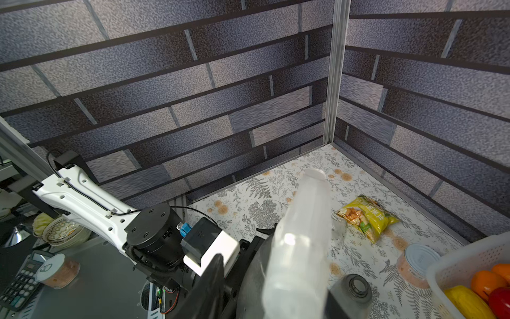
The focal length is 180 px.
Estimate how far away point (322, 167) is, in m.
0.76
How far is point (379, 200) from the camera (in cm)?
61.2
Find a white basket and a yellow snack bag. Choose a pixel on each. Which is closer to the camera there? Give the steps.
White basket: at (454, 269), depth ≈ 37.7 cm
Yellow snack bag: at (364, 214), depth ≈ 53.7 cm
Compare the depths: 37.7 < 53.7
Closer: white basket
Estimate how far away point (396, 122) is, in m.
0.58
